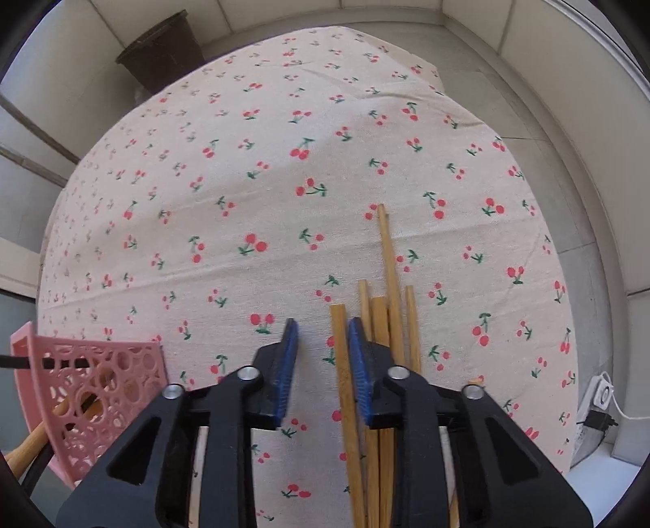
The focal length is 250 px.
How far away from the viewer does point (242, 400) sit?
2.58 inches

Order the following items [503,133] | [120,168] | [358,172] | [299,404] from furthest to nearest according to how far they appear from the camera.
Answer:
1. [503,133]
2. [120,168]
3. [358,172]
4. [299,404]

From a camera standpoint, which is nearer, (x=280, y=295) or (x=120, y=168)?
(x=280, y=295)

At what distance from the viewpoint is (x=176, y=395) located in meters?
0.061

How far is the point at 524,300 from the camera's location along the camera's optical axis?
0.374ft

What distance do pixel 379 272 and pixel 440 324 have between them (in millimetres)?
43

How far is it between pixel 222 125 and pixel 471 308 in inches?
8.51

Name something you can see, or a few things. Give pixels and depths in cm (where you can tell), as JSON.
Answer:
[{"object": "cherry-print tablecloth", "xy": [284, 183], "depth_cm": 14.4}, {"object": "pink perforated basket", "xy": [93, 390]}]

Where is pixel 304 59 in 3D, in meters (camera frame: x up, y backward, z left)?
(0.196, -0.178, 0.019)

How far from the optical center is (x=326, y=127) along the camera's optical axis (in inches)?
5.84

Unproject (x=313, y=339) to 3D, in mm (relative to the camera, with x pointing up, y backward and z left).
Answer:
(-39, -126, 6)

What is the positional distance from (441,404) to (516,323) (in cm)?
8.8

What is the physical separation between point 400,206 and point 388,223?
14 millimetres

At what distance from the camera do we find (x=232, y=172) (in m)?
0.150

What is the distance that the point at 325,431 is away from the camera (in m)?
0.113

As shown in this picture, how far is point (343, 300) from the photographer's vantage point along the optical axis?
12.9cm

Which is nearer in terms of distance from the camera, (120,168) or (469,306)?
(469,306)

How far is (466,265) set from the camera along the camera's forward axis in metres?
0.125
